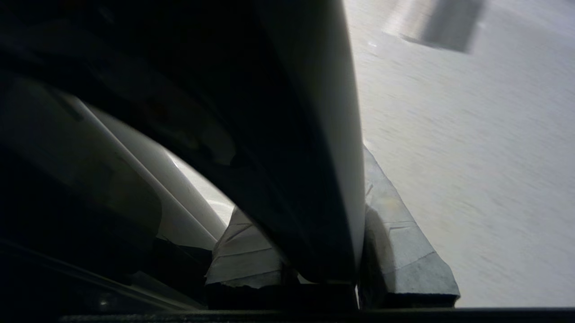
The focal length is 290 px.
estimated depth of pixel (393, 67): 35 cm.
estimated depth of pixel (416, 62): 35 cm.
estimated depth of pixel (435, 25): 37 cm.
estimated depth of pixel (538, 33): 35 cm.
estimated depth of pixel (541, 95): 31 cm.
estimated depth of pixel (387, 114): 32 cm.
